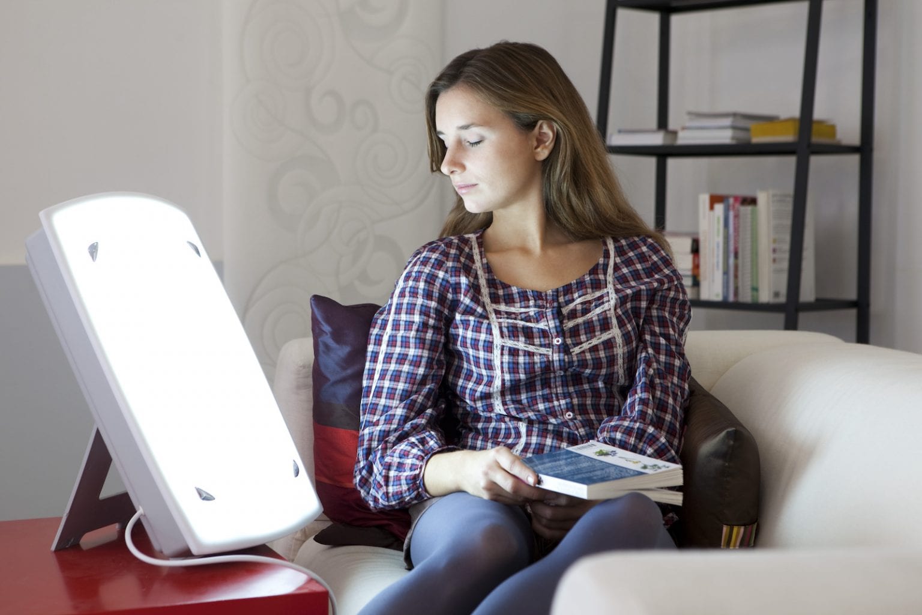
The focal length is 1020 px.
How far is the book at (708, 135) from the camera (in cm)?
284.0
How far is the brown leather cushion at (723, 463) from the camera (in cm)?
146.3
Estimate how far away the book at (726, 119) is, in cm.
283.8
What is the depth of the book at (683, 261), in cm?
295.3
